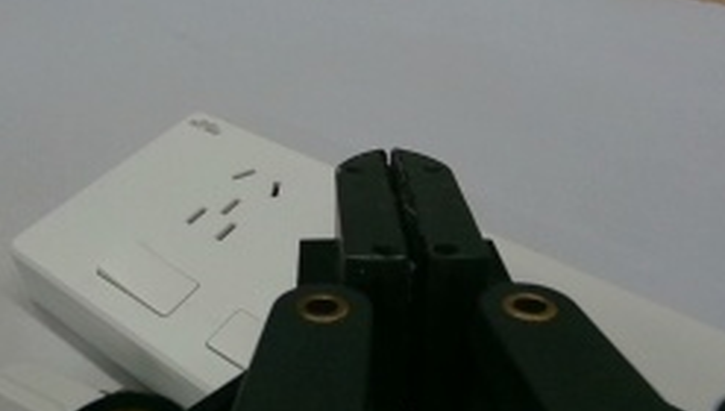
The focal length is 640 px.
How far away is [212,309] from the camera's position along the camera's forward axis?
17.1 cm

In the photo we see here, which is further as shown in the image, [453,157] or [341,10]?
[341,10]

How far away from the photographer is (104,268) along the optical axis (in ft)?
0.60

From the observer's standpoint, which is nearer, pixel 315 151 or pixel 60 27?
pixel 315 151

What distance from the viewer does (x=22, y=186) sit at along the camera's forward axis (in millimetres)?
245

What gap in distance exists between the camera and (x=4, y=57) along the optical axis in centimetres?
31.9

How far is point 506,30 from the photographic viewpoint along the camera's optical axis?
32.8 centimetres

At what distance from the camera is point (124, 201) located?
0.20 m

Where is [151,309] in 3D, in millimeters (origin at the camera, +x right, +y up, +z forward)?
(-57, -28, 171)

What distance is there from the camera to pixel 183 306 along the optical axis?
17.2 centimetres

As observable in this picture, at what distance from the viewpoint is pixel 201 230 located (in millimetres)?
192

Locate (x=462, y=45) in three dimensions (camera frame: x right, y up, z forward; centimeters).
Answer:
(5.0, 8.0, 31.7)

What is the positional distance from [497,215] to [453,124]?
2.20 inches

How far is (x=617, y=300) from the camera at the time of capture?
173mm

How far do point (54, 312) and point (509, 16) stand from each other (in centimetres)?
26.2

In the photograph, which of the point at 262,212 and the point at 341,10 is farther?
the point at 341,10

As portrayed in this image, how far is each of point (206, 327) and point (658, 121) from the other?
0.670ft

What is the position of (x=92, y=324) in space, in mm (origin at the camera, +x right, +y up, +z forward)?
(-76, -34, 179)

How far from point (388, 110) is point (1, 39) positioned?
22.1 cm

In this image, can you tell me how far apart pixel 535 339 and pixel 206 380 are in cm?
10.9

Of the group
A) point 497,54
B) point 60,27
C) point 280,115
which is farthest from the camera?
point 60,27

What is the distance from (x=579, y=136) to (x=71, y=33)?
10.52 inches

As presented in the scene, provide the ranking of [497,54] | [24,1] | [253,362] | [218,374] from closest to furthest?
[253,362] < [218,374] < [497,54] < [24,1]
